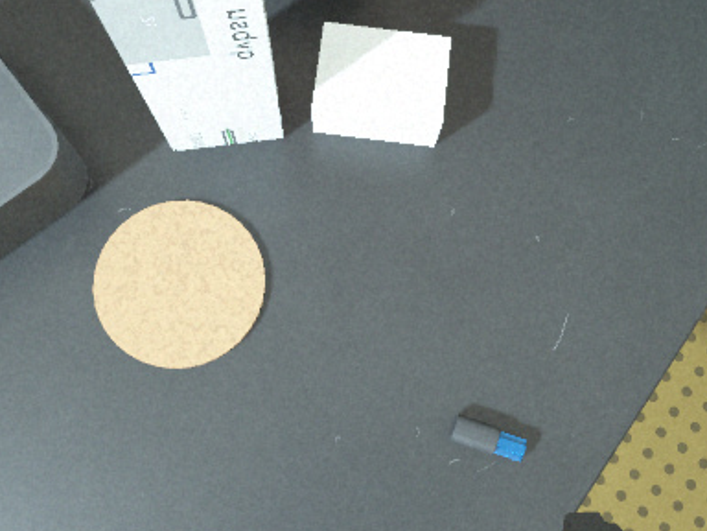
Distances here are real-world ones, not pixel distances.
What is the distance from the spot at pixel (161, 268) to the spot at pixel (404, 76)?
17.1 centimeters
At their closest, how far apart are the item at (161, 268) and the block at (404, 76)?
7.0 centimeters
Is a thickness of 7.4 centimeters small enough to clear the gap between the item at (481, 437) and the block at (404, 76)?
Yes
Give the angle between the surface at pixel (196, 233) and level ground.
0°
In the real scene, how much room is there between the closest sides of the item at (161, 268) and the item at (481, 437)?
12.0 centimeters
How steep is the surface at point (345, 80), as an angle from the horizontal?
0°
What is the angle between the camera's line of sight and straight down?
13°
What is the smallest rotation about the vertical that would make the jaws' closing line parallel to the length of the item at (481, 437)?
22°
